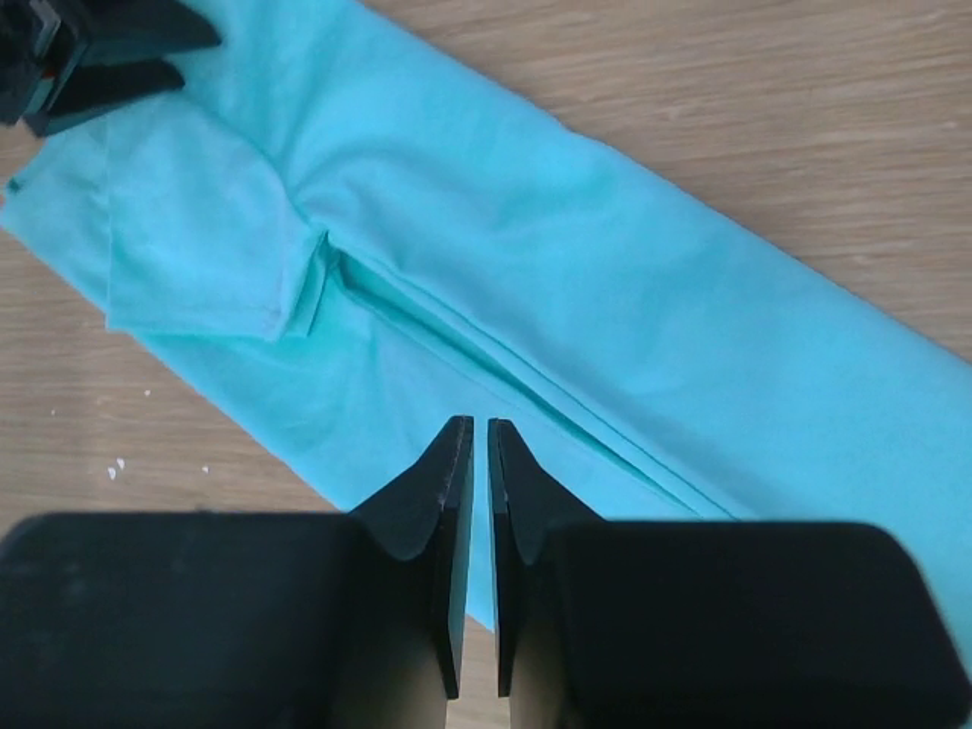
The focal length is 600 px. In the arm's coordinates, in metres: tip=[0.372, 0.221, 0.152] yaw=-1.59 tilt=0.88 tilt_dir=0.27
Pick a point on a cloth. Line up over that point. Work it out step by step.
Cloth: pixel (369, 249)
Where the gripper would land: (573, 393)
Error right in the picture ≈ -0.095 m
Error up in the picture ≈ 0.066 m
Picture right, in the arm's axes = (cos(yaw), sin(yaw)) = (cos(-1.59), sin(-1.59)) = (-0.019, -1.000)
Picture up, in the arm's axes = (-sin(yaw), cos(yaw)) = (1.000, -0.019)
Move = error right · picture right + error up · picture up = -0.095 · (-0.019, -1.000) + 0.066 · (1.000, -0.019) = (0.068, 0.094) m
Target = tip + move = (0.372, 0.221) + (0.068, 0.094) = (0.440, 0.315) m
Distance to move = √(0.068² + 0.094²) = 0.116 m
Lined up before moving (within 0.02 m)? 0.116 ≥ 0.02, so no
